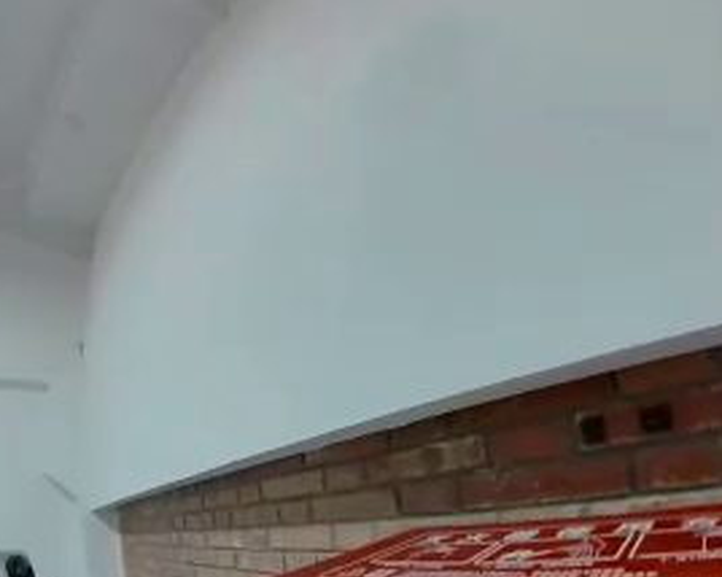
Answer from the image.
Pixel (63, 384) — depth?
about 2061 mm
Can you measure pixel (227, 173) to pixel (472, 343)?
about 832 mm
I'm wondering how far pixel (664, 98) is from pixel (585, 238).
about 171 mm
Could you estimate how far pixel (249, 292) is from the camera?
about 808 mm
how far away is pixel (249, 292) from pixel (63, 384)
about 1993 mm
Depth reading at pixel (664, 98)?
about 354 mm
